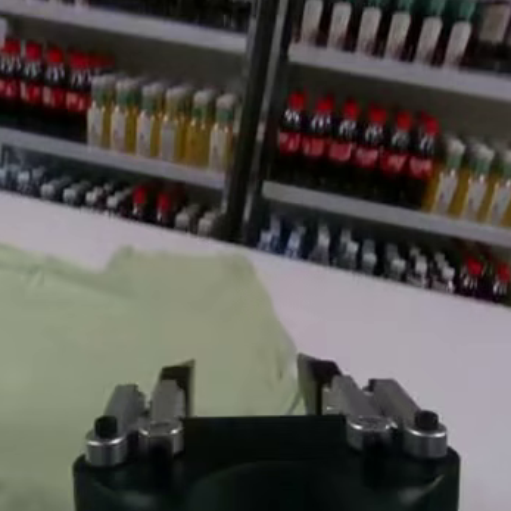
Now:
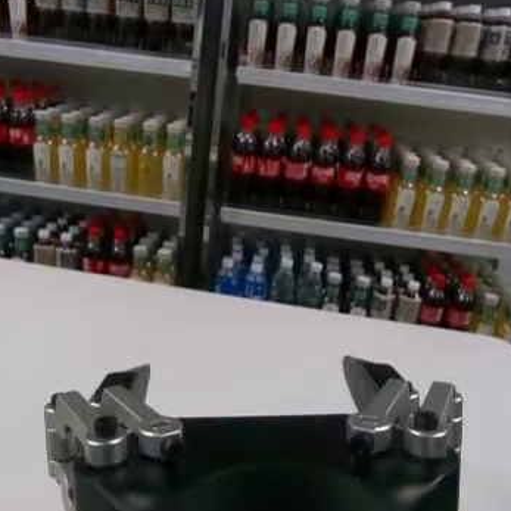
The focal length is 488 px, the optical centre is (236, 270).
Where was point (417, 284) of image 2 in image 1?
[451, 272]
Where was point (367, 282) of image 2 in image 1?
[401, 265]
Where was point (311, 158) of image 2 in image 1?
[356, 140]
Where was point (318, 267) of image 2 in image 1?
[354, 248]
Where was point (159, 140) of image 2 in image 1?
[208, 113]
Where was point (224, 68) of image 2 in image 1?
[277, 46]
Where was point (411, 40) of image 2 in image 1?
[467, 26]
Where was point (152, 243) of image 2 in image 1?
[193, 213]
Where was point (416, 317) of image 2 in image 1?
hidden
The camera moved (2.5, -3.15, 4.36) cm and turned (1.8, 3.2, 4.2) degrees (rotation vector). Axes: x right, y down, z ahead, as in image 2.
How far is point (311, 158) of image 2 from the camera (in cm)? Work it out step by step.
Match in image 1: (356, 140)
Lens distortion: small
Without the rotation = (356, 140) rotated by (-1.8, -3.2, -4.2) degrees = (318, 150)
Shift in y = 150 − 158 = -8 px, too small to triangulate
Depth by eye ≈ 129.0 cm
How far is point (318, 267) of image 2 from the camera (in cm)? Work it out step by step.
Match in image 1: (354, 248)
Lens distortion: small
Without the rotation = (354, 248) rotated by (-1.8, -3.2, -4.2) degrees = (324, 256)
Shift in y = 256 − 267 = -11 px
Pixels from centre = 256 − 270 = -14 px
Depth = (focal length × move down − pixels from centre × move ahead) ÷ shift = (488 × (-3.15) − (-14) × 4.36) ÷ (-11) = (-1537.2 − (-61.04)) ÷ (-11) = -1476.16 ÷ (-11) = 134.2 cm
